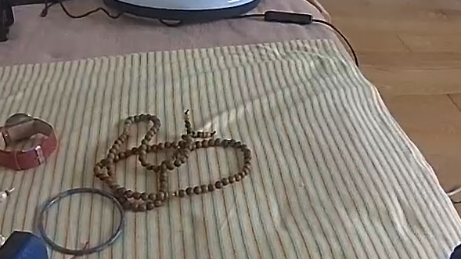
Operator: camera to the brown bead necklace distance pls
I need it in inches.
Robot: 17.1
